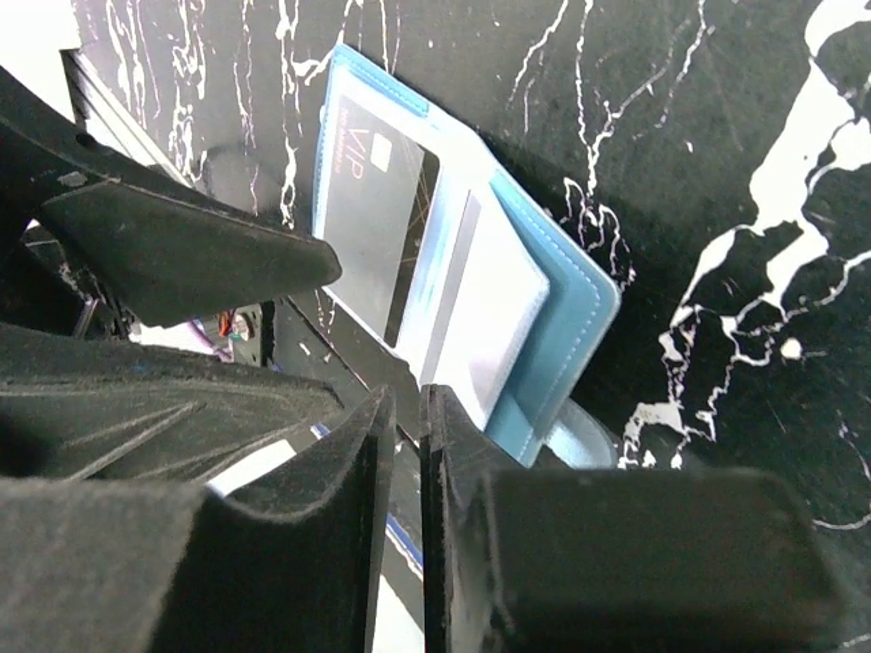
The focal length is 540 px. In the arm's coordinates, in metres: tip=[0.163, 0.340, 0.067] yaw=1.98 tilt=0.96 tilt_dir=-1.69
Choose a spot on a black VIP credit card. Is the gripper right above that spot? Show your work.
Black VIP credit card: pixel (383, 173)
Going straight down, the gripper lands at: (472, 364)
Error right in the picture: about -0.061 m
Error up in the picture: about 0.047 m
Picture right, in the arm's axes = (cos(yaw), sin(yaw)) = (cos(1.98), sin(1.98)) = (-0.398, 0.917)
Picture up, in the arm's axes = (-sin(yaw), cos(yaw)) = (-0.917, -0.398)
Move = error right * picture right + error up * picture up = -0.061 * (-0.398, 0.917) + 0.047 * (-0.917, -0.398) = (-0.019, -0.075) m
New position = tip + move = (0.163, 0.340) + (-0.019, -0.075) = (0.144, 0.265) m
Distance to move = sqrt((-0.019)^2 + (-0.075)^2) = 0.077 m
Lined up (within 0.02 m)? 0.077 >= 0.02, so no
